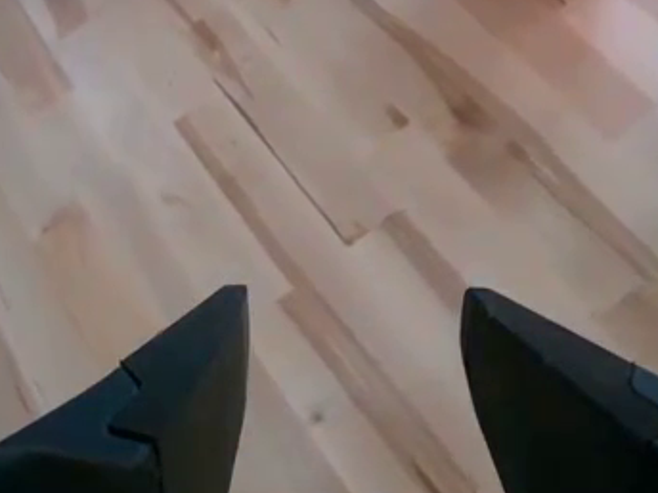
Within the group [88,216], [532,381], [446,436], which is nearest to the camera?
[532,381]

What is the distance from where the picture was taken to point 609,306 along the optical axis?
0.379m

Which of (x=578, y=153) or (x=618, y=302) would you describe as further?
(x=578, y=153)

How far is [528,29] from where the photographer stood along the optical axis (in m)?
0.438

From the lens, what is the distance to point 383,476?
1.202 ft

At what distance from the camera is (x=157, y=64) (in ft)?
1.536

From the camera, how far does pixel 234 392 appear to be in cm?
9.0

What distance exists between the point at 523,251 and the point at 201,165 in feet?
0.737

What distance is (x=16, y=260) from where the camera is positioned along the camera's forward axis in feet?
1.428

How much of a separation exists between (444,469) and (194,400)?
0.327m

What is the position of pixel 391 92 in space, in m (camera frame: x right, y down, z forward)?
(0.044, -0.109, 0.437)

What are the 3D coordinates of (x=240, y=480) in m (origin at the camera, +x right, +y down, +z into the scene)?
(-0.053, 0.139, 0.375)

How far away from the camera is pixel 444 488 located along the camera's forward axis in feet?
1.185

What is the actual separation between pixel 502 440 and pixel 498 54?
38.9 cm

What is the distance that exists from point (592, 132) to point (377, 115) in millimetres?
142

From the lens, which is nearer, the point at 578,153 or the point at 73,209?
the point at 578,153

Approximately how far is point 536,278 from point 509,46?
0.548ft

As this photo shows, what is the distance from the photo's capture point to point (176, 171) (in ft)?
1.444

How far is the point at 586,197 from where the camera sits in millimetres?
399

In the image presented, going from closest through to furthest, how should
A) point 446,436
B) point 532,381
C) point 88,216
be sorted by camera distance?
point 532,381 → point 446,436 → point 88,216

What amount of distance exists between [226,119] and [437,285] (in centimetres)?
19.1

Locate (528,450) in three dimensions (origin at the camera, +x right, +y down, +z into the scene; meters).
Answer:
(0.027, 0.027, 0.086)
